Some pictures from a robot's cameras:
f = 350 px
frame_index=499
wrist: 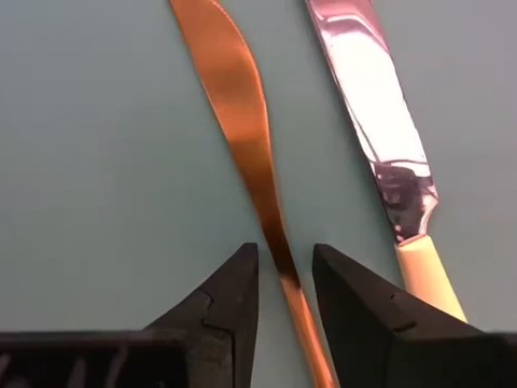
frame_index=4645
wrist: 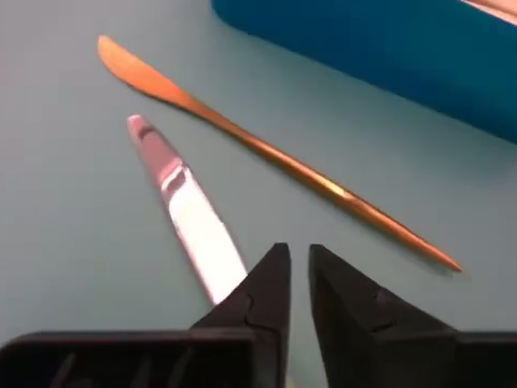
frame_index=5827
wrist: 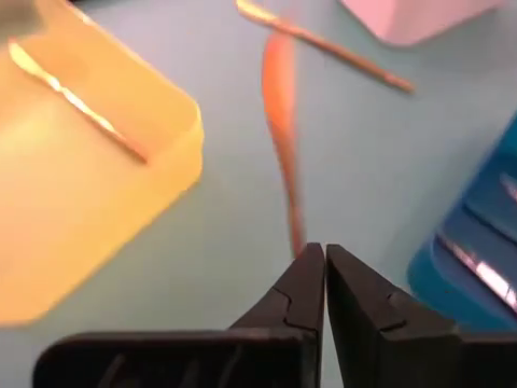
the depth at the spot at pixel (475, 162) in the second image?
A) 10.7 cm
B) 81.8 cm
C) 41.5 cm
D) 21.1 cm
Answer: D
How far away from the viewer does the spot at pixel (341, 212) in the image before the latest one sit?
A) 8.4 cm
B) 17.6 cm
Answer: B
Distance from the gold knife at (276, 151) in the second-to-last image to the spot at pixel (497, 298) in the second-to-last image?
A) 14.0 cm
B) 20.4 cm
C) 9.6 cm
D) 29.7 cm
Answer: A
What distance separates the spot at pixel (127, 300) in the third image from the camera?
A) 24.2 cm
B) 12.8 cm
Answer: A
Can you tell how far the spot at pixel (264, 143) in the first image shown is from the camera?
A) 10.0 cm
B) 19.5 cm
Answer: A
